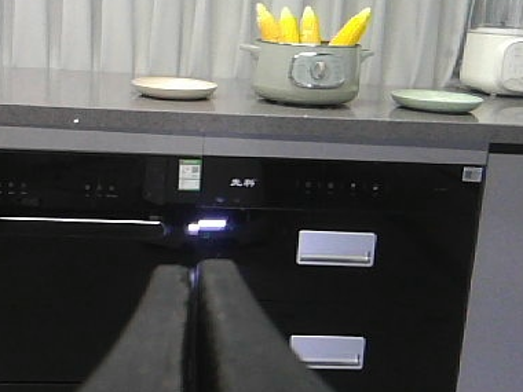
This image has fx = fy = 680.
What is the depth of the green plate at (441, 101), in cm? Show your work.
True span: about 18.6 cm
Edge pixels: (394, 101), (483, 101)
Span in the image = 483 - 394 = 89 px
Distance = focal length * true span / span in the image = 680 * 18.6 / 89 = 142.1 cm
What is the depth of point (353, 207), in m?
1.408
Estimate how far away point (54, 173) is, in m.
1.349
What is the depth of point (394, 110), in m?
1.494
